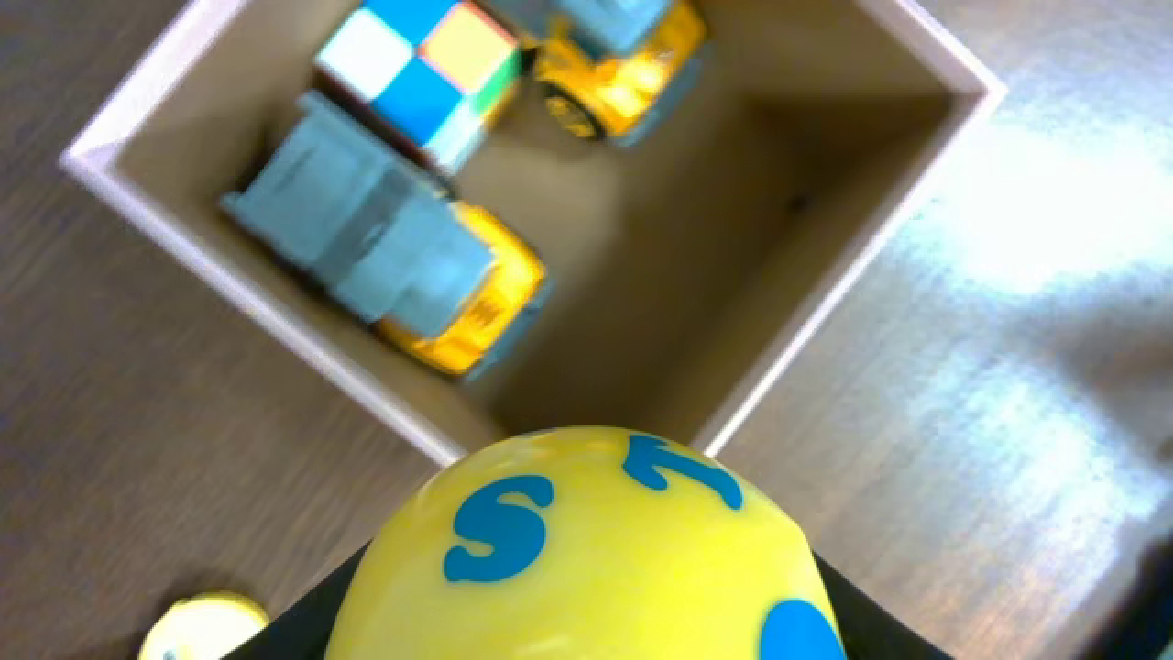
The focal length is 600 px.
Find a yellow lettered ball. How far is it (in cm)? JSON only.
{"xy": [583, 547], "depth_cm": 6.2}
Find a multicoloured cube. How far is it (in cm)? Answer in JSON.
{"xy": [422, 55], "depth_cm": 21.1}
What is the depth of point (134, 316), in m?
0.256
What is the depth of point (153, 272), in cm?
25.6
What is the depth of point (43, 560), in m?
0.254
